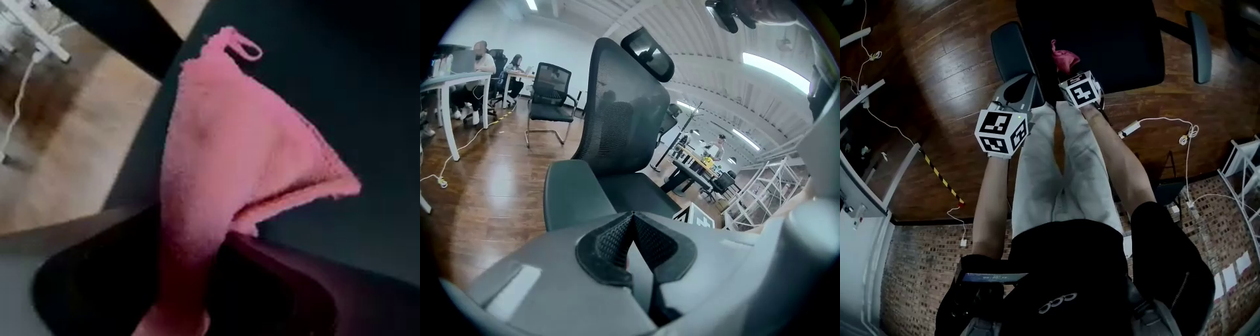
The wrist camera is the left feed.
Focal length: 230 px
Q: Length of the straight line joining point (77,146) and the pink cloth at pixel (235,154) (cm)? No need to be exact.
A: approximately 96 centimetres
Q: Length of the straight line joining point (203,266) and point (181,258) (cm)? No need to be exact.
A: approximately 1 centimetre
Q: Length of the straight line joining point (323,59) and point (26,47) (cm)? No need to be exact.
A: approximately 221 centimetres
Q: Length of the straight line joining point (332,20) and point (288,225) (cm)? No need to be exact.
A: approximately 17 centimetres
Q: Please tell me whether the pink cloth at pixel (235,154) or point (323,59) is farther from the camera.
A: point (323,59)
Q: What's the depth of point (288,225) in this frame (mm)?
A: approximately 129 millimetres
